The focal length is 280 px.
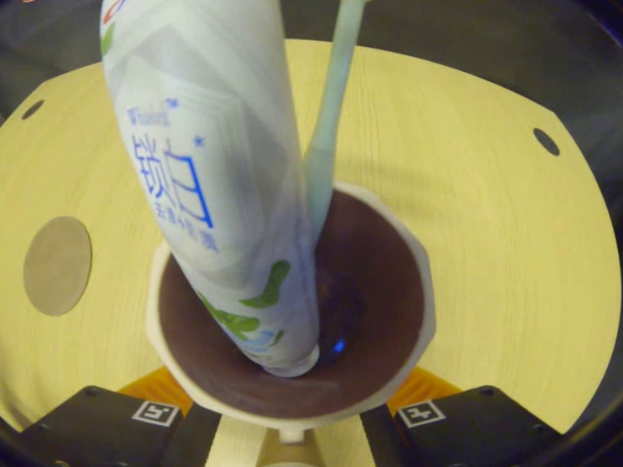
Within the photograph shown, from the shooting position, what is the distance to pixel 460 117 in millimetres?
249

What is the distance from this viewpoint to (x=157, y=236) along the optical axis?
0.170 metres

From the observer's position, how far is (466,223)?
0.644 ft

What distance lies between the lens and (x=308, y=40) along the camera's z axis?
0.979ft

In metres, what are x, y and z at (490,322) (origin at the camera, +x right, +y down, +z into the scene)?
(0.144, 0.079, 0.167)

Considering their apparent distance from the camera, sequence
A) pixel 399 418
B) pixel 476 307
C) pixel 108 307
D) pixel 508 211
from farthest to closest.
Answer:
1. pixel 508 211
2. pixel 476 307
3. pixel 108 307
4. pixel 399 418

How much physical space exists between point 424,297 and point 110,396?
11.1 cm

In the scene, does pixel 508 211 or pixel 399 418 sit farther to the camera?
pixel 508 211

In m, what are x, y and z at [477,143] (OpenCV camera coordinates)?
(0.183, -0.109, 0.235)

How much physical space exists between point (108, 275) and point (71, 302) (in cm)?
4.9

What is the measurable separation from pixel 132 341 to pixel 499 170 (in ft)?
1.211

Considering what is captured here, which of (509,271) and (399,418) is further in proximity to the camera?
(509,271)

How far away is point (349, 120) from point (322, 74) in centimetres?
9.7

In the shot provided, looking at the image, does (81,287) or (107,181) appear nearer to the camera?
(81,287)

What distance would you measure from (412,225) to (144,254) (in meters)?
0.198

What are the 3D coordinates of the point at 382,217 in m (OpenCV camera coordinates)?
(0.021, -0.006, 0.079)

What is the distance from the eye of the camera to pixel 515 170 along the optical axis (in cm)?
22.8

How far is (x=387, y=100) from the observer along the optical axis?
245 millimetres

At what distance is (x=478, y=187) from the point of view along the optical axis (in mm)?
212

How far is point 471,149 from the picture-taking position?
230 millimetres

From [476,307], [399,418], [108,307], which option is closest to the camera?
[399,418]

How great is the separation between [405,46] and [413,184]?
0.283 m

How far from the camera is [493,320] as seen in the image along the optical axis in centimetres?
16.8
